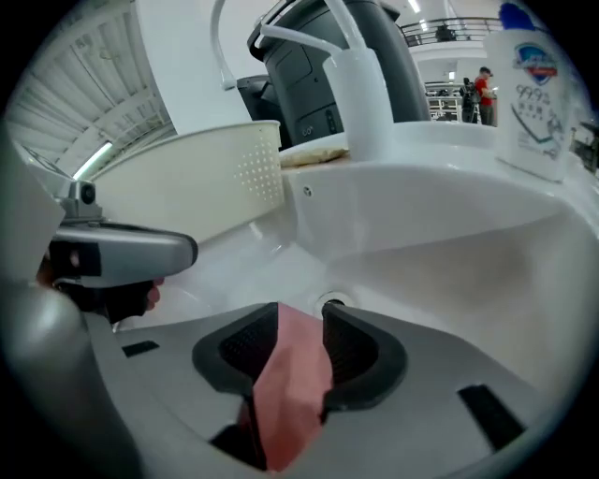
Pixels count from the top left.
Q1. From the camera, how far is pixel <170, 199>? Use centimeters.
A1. 13.3 centimeters.

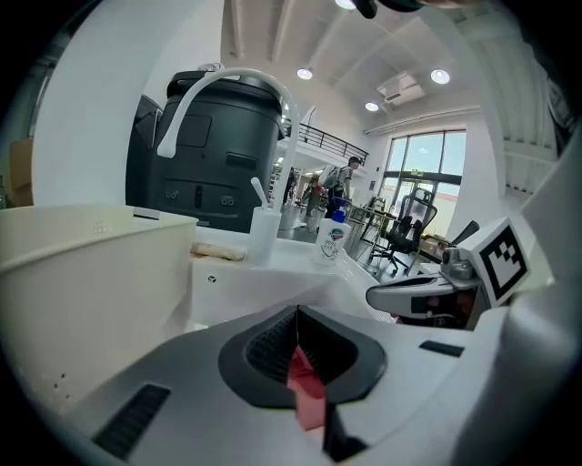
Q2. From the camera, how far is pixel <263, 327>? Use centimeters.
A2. 7.0 centimeters.

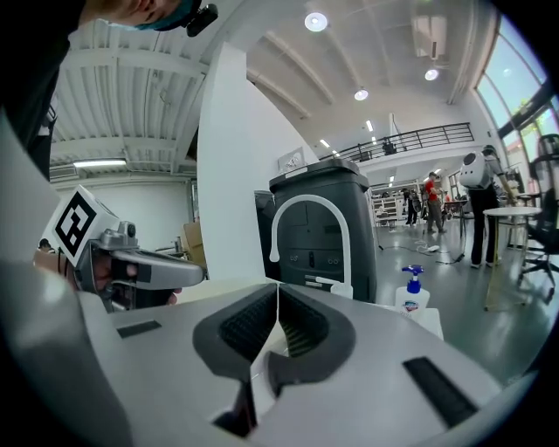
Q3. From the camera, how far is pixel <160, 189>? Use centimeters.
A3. 279.0 centimeters.

